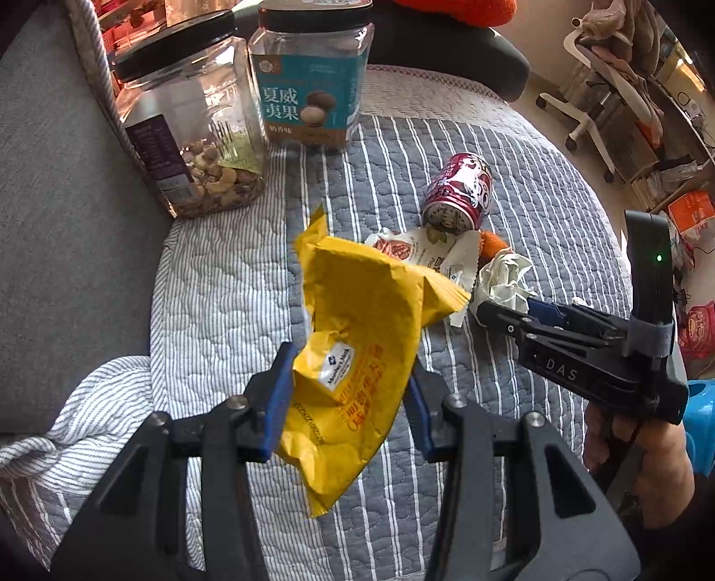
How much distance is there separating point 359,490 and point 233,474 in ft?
0.541

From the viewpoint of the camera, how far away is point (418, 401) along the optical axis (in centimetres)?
8.0

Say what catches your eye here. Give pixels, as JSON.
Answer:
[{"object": "grey cushion", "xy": [53, 223]}]

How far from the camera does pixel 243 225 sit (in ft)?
0.734

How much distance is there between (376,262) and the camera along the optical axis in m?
0.102

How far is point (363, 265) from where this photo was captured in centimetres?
10.4

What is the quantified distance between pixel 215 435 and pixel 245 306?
0.488 ft

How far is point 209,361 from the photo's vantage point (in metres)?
0.185

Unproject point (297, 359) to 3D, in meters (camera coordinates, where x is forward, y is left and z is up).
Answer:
(0.107, 0.019, -0.032)

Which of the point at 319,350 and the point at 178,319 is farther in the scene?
the point at 178,319

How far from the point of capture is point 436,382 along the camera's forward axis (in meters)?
0.088

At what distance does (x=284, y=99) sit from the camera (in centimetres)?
19.7

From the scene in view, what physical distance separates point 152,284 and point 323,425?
17.4 cm

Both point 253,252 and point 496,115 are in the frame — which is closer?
point 253,252

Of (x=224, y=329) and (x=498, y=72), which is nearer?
(x=224, y=329)

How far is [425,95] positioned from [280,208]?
276 mm

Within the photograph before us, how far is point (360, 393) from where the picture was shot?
0.328 feet

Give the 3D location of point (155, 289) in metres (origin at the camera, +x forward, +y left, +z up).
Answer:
(0.184, 0.152, -0.007)
